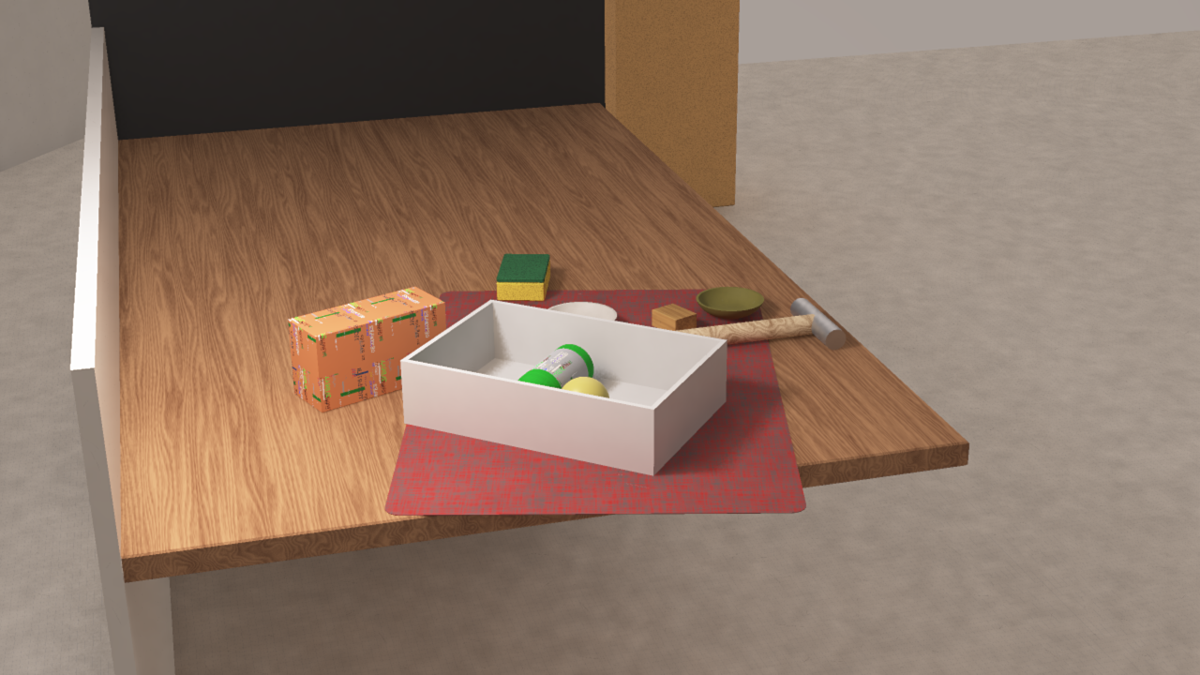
[request] Along the viewing direction, how far away is the block at (673, 318)?
[reply] 6.7 feet
[request] Compare the bowl at (729, 302) with the box at (360, 346): which one is closer to the camera?
[reply] the box
[request] distance camera the surface at (637, 333)
[reply] 6.1 feet
[request] Distance, the surface at (370, 323) to the box at (360, 346)?
[reply] 0.1 feet
[request] Need depth of the surface at (53, 581) from the camera.
[reply] 9.8 feet
